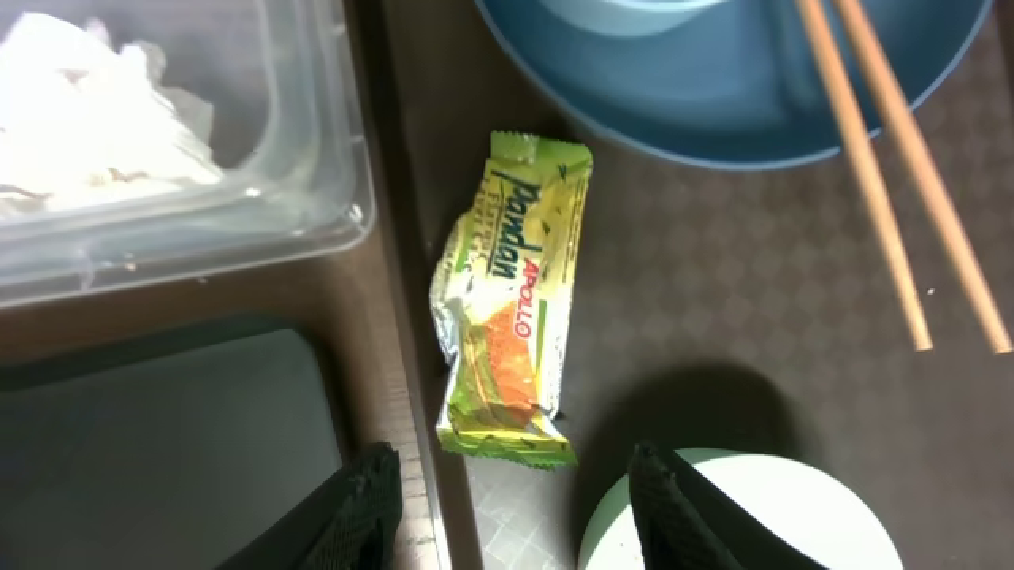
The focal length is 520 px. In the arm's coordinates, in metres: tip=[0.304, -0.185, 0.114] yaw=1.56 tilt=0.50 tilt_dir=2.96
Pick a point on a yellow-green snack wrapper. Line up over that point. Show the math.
Yellow-green snack wrapper: at (501, 290)
Going straight down, the gripper lands at: (483, 380)
Gap right in the image ≈ 0.007 m
Gap up in the image ≈ 0.035 m
Image right, in the arm's axes = (cos(yaw), sin(yaw)) = (cos(1.56), sin(1.56)) = (0.011, 1.000)
Image up, in the arm's axes = (-sin(yaw), cos(yaw)) = (-1.000, 0.011)
Move = gap right × image right + gap up × image up = 0.007 × (0.011, 1.000) + 0.035 × (-1.000, 0.011) = (-0.035, 0.007) m
Target = tip + move = (0.304, -0.185) + (-0.035, 0.007) = (0.269, -0.178) m
Distance to move = √((-0.035)² + 0.007²) = 0.036 m
Lined up before the move (within 0.02 m)? 0.036 ≥ 0.02, so no
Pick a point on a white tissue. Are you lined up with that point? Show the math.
White tissue: at (100, 143)
Going straight down, the gripper lands at: (483, 380)
Gap right in the image ≈ -0.133 m
Gap up in the image ≈ 0.084 m
Image right, in the arm's axes = (cos(yaw), sin(yaw)) = (cos(1.56), sin(1.56)) = (0.011, 1.000)
Image up, in the arm's axes = (-sin(yaw), cos(yaw)) = (-1.000, 0.011)
Move = gap right × image right + gap up × image up = -0.133 × (0.011, 1.000) + 0.084 × (-1.000, 0.011) = (-0.085, -0.132) m
Target = tip + move = (0.304, -0.185) + (-0.085, -0.132) = (0.219, -0.317) m
Distance to move = √((-0.085)² + (-0.132)²) = 0.157 m
Lined up (within 0.02 m)? 0.157 ≥ 0.02, so no
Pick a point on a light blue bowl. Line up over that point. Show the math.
Light blue bowl: at (702, 92)
Going straight down, the gripper lands at: (483, 380)
Gap right in the image ≈ 0.093 m
Gap up in the image ≈ 0.121 m
Image right, in the arm's axes = (cos(yaw), sin(yaw)) = (cos(1.56), sin(1.56)) = (0.011, 1.000)
Image up, in the arm's axes = (-sin(yaw), cos(yaw)) = (-1.000, 0.011)
Move = gap right × image right + gap up × image up = 0.093 × (0.011, 1.000) + 0.121 × (-1.000, 0.011) = (-0.120, 0.094) m
Target = tip + move = (0.304, -0.185) + (-0.120, 0.094) = (0.184, -0.091) m
Distance to move = √((-0.120)² + 0.094²) = 0.152 m
Lined up before the move (within 0.02 m)? 0.152 ≥ 0.02, so no
